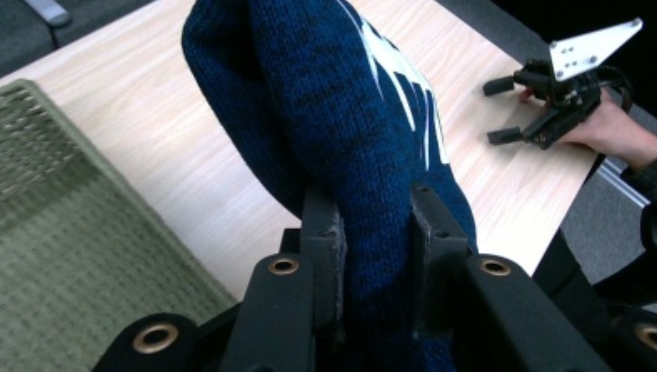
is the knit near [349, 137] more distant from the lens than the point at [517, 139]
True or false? False.
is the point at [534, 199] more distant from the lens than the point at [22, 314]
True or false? True.
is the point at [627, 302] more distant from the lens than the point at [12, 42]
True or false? False.
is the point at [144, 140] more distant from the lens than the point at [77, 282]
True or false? True.
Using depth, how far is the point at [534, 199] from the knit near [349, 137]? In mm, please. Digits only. 465
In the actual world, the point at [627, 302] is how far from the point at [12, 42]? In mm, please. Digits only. 1775
